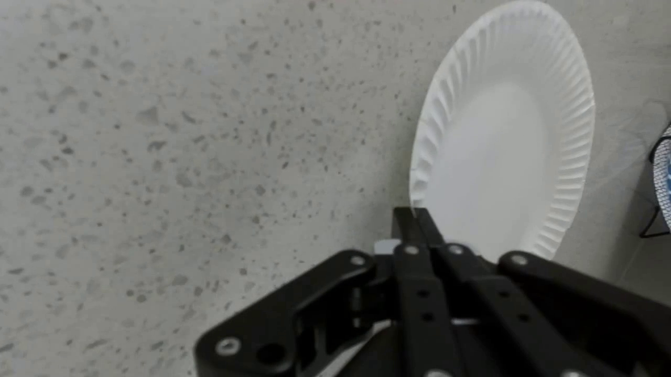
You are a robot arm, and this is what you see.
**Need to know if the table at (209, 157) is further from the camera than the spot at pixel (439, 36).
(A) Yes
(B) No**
B

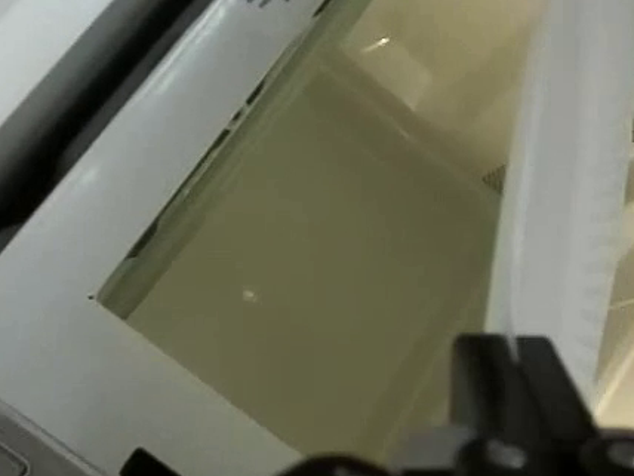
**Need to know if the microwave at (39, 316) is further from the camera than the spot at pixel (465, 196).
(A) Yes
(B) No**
B

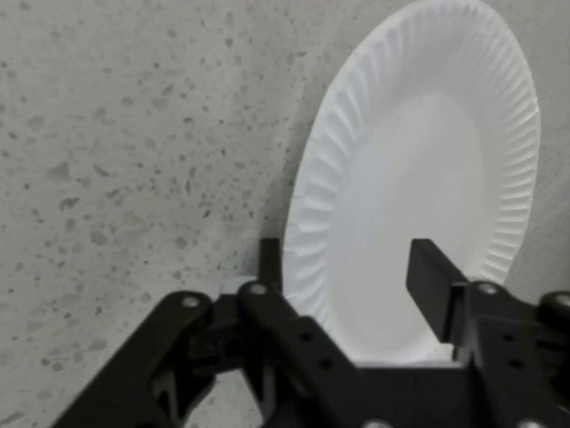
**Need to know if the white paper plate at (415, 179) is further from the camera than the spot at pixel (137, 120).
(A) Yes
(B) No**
A

